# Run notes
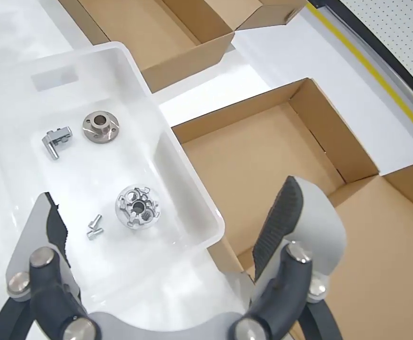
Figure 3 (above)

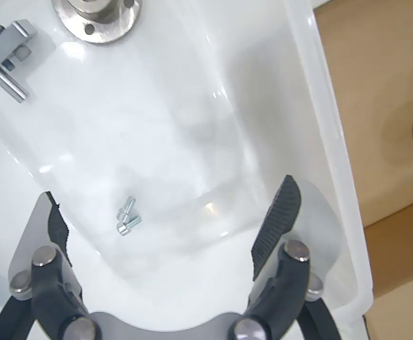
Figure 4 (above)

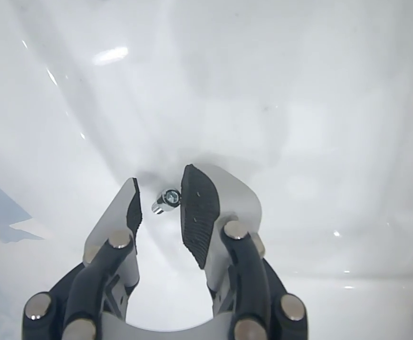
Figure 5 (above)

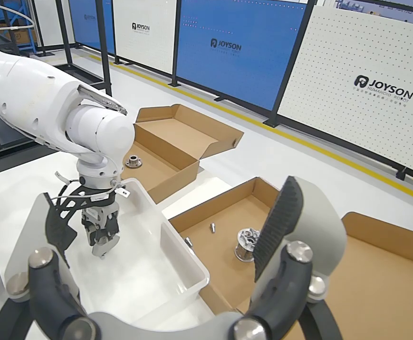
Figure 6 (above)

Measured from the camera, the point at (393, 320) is 350 mm away.
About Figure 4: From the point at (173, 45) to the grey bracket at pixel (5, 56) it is 112 mm.
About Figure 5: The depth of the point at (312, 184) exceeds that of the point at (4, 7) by 50 mm.
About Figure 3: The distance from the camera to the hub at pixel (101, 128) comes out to 328 mm.
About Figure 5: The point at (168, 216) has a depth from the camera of 161 mm.
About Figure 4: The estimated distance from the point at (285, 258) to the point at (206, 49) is 146 mm.
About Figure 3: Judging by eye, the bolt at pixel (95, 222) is 299 mm from the camera.
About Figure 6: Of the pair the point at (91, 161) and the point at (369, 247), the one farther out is the point at (369, 247).
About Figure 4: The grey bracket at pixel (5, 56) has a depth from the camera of 128 mm.
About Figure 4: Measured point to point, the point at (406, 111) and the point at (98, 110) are 262 mm apart.
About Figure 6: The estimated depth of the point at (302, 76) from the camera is 1926 mm.
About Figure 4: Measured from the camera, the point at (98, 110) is 168 mm away.
